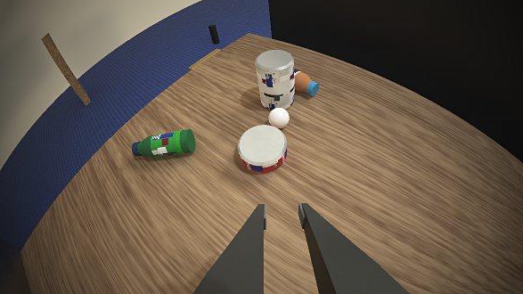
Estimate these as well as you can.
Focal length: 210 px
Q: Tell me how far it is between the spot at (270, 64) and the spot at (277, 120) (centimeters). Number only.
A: 10.4
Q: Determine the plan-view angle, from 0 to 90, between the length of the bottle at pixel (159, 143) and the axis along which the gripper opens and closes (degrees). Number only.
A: 6
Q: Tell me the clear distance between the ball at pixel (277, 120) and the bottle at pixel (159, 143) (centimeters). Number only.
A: 15.4
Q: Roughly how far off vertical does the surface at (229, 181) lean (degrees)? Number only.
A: 90
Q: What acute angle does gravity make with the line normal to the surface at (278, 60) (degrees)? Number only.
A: 0
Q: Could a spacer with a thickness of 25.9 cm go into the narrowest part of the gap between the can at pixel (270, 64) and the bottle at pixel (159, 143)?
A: No
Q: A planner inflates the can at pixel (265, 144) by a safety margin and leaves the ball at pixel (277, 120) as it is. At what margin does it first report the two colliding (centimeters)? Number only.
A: 1.1
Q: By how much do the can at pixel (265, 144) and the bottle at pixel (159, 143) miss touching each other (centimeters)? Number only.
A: 9.3
